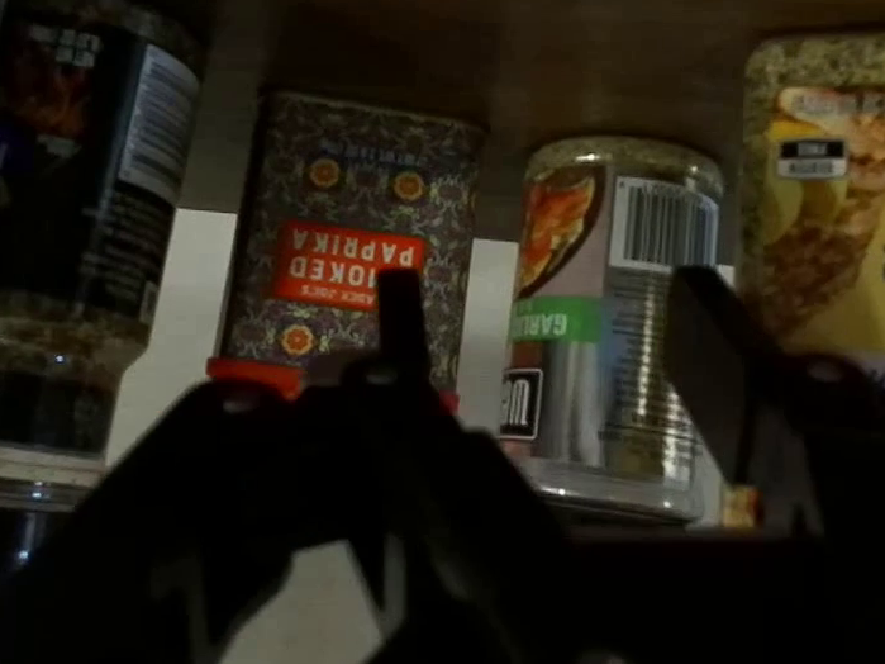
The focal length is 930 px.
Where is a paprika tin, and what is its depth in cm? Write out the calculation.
Pixel: (358, 197)
Opposite edges: (237, 233), (468, 273)
Apparent size = √((468 − 237)² + (273 − 233)²) = 234 px
Actual size ≈ 6.1 cm
Depth = focal length × actual size ÷ apparent size = 930 × 6.1 ÷ 234 = 24.2 cm
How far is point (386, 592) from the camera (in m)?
0.108
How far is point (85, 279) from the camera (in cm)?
19.9
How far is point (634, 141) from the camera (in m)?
0.249
